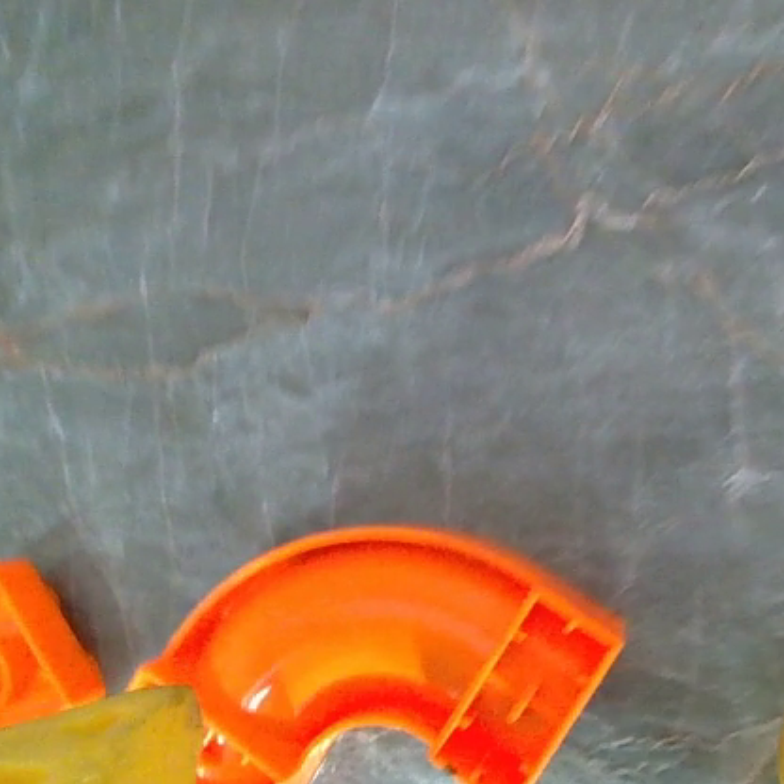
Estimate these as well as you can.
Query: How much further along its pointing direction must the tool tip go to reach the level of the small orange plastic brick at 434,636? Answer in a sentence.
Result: It's 0.024 m.
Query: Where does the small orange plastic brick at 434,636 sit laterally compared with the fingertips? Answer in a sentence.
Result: My estimate is 0.009 m to the left.
